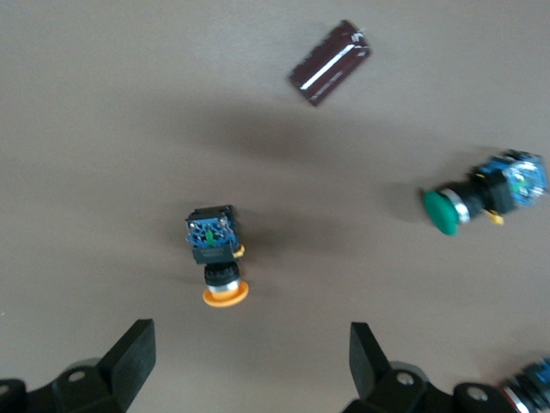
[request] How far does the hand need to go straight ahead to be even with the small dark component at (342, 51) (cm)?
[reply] 6.6cm
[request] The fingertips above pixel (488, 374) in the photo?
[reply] yes
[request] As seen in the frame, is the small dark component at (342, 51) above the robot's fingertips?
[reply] yes
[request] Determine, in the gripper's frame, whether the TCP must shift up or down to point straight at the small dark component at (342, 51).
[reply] up
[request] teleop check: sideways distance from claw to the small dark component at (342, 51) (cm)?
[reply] right by 5.3cm
